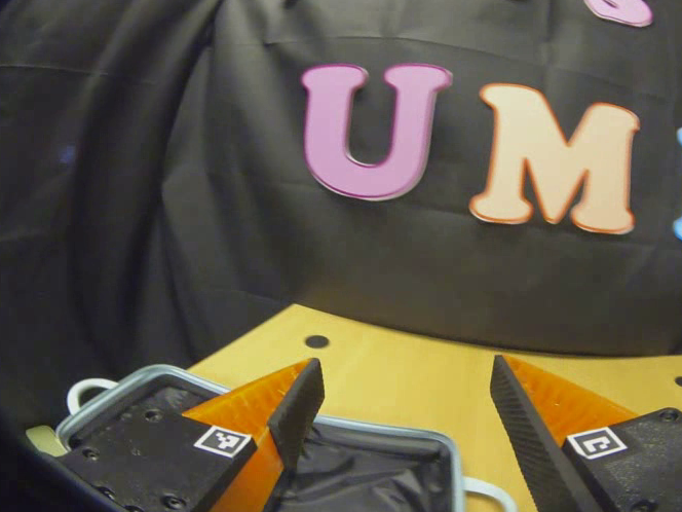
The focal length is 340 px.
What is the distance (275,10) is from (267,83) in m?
0.23

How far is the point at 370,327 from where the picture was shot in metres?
0.74

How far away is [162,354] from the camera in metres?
0.90

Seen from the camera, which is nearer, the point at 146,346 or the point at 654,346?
the point at 654,346

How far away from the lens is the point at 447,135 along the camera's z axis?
533 millimetres

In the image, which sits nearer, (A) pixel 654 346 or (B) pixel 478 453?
(B) pixel 478 453

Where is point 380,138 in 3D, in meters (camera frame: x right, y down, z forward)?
(0.069, -0.254, 0.586)

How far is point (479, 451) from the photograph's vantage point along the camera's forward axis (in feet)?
1.19

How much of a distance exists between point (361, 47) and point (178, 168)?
0.60 m

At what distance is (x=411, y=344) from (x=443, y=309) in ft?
0.36

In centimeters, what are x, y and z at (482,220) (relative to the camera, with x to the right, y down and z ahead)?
(25.9, -7.2, 56.1)

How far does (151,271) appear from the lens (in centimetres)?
85.5

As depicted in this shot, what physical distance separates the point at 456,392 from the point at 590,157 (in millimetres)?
536

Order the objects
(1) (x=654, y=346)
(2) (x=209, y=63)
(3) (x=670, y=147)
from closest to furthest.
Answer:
1. (3) (x=670, y=147)
2. (1) (x=654, y=346)
3. (2) (x=209, y=63)

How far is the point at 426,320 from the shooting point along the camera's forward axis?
686 mm

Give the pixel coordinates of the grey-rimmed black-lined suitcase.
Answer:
(361, 495)

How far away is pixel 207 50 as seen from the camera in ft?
2.29

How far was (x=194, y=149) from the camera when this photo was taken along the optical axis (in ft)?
2.63
